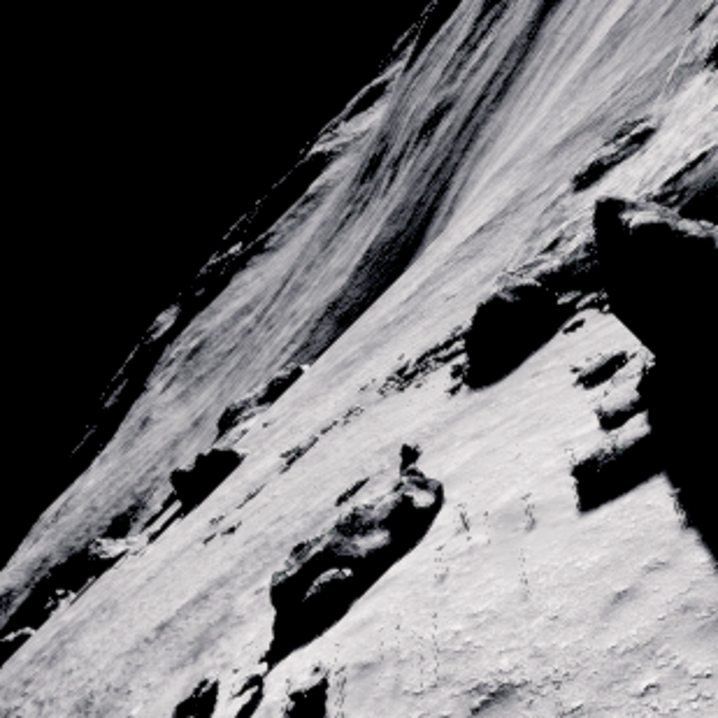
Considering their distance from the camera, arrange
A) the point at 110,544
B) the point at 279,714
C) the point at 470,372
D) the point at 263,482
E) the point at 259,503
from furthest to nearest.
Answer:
1. the point at 110,544
2. the point at 263,482
3. the point at 259,503
4. the point at 470,372
5. the point at 279,714

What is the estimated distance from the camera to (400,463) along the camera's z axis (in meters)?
18.2

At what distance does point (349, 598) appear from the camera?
418 inches

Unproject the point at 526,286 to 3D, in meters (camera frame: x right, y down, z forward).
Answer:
(5.23, -2.16, 22.55)

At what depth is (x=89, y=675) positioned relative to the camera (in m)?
27.9

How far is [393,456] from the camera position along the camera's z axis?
19.8 metres

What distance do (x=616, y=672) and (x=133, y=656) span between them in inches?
873

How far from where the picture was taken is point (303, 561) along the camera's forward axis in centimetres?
1131

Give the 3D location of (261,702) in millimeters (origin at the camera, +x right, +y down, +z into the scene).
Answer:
(-1154, 4239, 9067)

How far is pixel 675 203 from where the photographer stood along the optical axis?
66.8 feet

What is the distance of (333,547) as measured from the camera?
36.9 ft

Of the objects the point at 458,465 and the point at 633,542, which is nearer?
the point at 633,542

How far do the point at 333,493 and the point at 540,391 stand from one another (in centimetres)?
841

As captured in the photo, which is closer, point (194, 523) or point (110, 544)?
point (194, 523)

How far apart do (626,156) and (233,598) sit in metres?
26.0

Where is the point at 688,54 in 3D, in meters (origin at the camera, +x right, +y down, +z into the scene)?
(16.75, -15.25, 36.75)

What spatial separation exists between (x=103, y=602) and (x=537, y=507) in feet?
122

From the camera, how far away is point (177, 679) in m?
17.4

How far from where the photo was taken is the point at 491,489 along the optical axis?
10636 millimetres

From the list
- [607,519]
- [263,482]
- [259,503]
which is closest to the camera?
[607,519]

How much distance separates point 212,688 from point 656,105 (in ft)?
123

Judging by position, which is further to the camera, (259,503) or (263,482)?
(263,482)

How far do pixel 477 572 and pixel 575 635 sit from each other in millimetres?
2253
